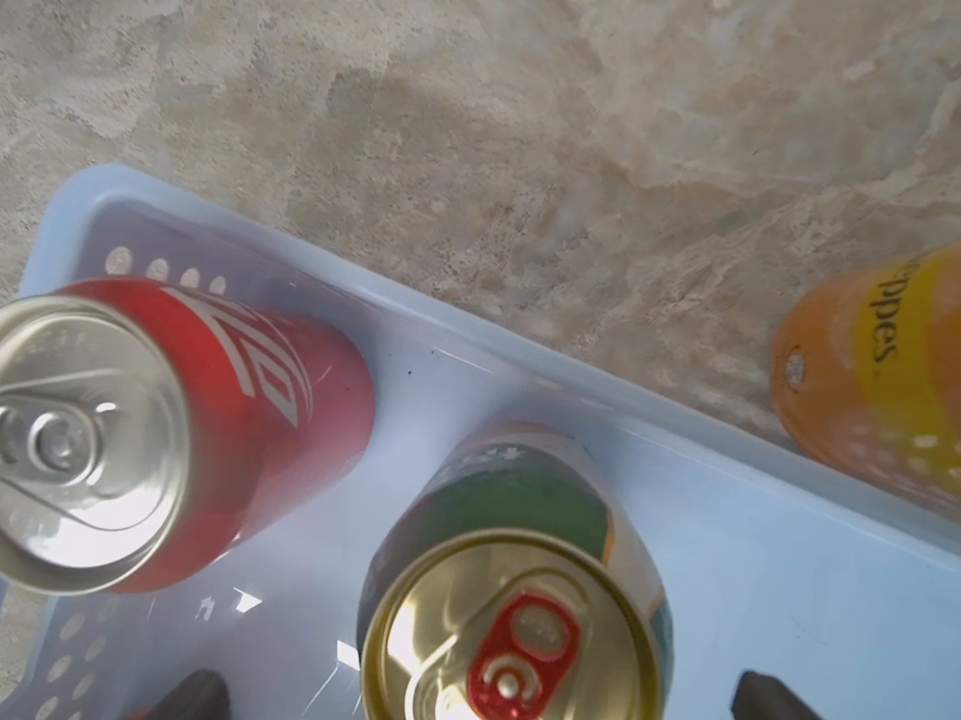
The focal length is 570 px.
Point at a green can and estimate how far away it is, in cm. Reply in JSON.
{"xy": [512, 606], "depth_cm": 10.3}
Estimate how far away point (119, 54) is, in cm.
23.3
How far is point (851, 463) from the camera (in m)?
0.167
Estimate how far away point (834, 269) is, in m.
0.205
